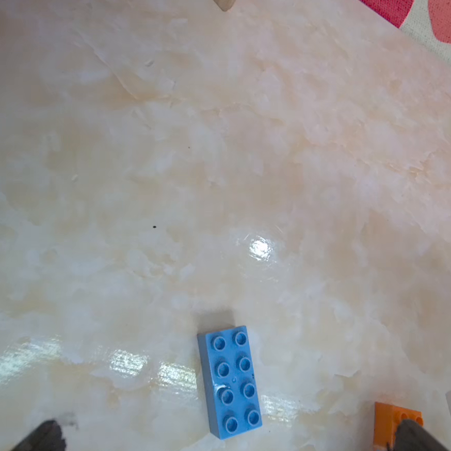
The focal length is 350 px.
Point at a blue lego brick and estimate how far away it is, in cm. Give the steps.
Position in the image: (228, 384)
Edge pixels: (203, 387), (254, 378)
Size in the image = √((254 − 203)² + (387 − 378)²) = 52 px
Real size ≈ 3.5 cm
Distance = focal length × real size / size in the image = 350 × 3.5 / 52 = 23.6 cm
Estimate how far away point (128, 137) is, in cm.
26.8
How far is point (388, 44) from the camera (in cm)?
42.8
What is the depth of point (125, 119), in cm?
27.0
